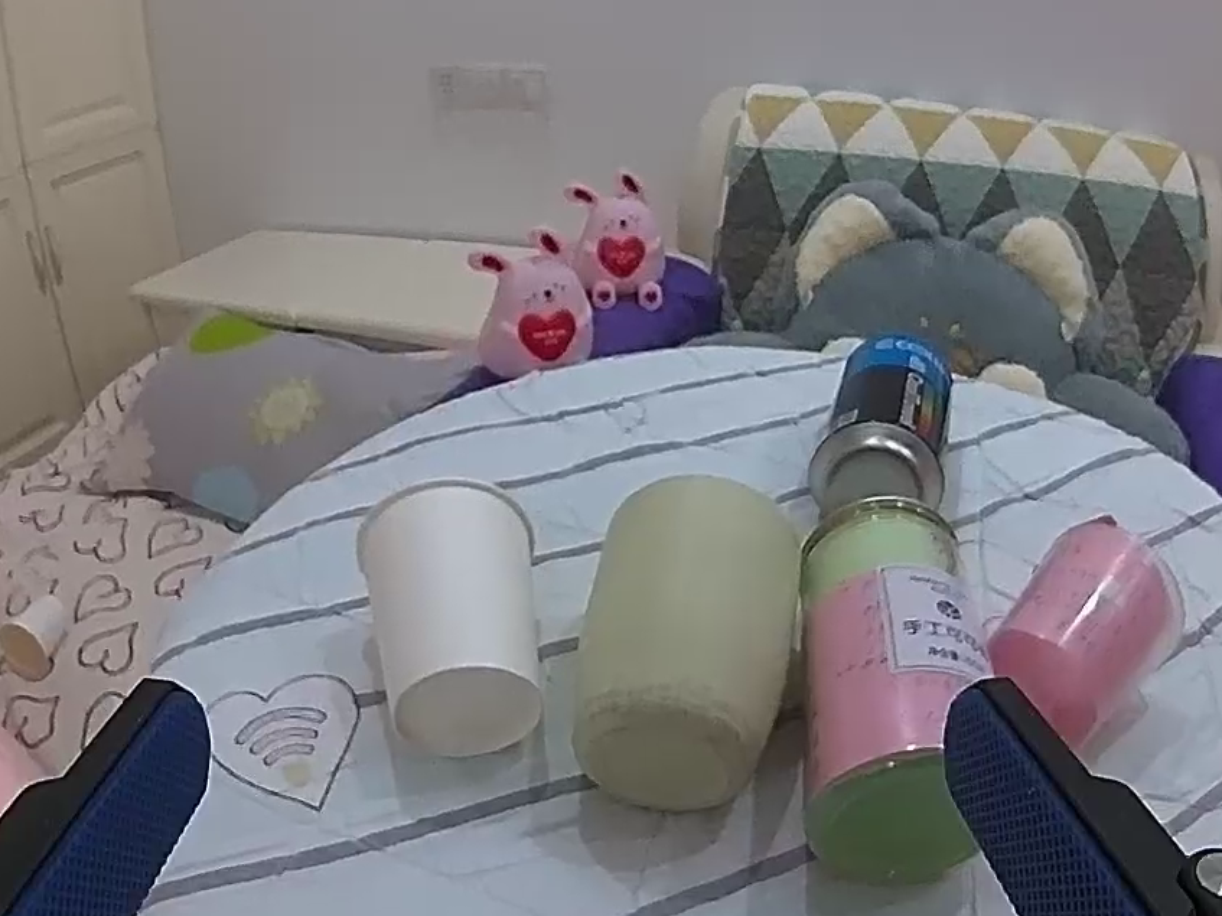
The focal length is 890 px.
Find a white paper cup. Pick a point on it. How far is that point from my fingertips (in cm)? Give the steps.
Where the fingertips would meet: pixel (569, 660), depth ≈ 13.1 cm
White paper cup: pixel (442, 551), depth ≈ 32.0 cm
Forward = object depth - fingertip depth = 32.0 - 13.1 = 18.9 cm
Right of the fingertips ≈ -4.7 cm
Down from the fingertips ≈ 1.0 cm
Straight-line distance = √(forward² + right² + down²) = √(18.9² + (-4.7)² + 1.0²) = 19.5 cm
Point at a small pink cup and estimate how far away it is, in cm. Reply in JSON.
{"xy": [1098, 616], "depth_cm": 27.1}
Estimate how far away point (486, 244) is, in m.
1.66
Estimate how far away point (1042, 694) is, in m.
0.27
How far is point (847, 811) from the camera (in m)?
0.23
